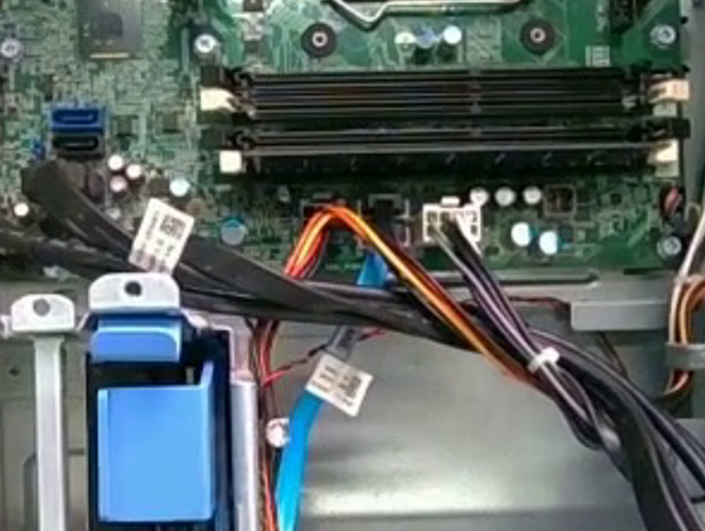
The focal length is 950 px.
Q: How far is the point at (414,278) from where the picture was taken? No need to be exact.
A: 28 centimeters
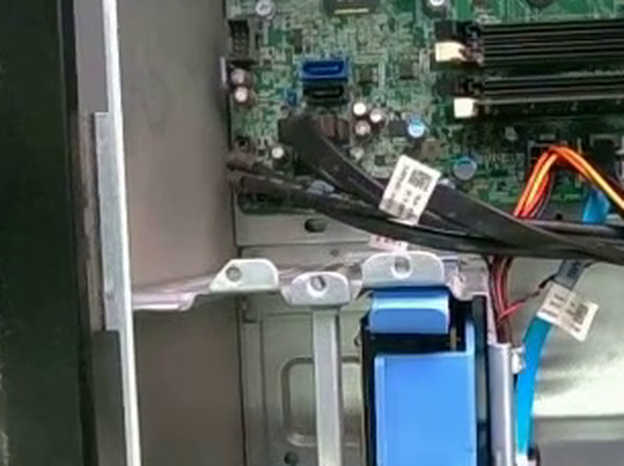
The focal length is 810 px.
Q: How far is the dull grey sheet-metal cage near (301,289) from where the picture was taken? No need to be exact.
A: 17 centimeters
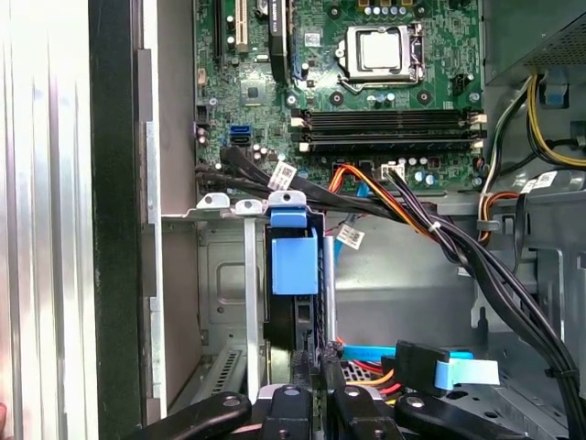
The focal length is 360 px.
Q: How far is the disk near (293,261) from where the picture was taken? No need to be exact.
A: 17 centimeters
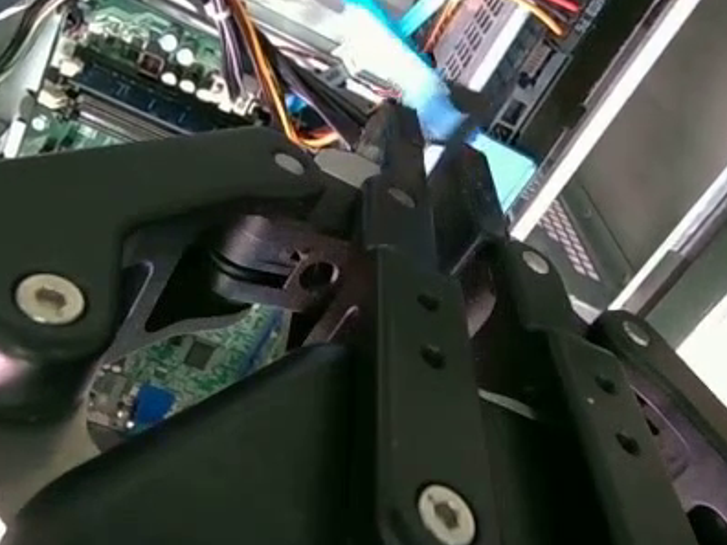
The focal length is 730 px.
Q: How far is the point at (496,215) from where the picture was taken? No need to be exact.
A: 14 centimeters
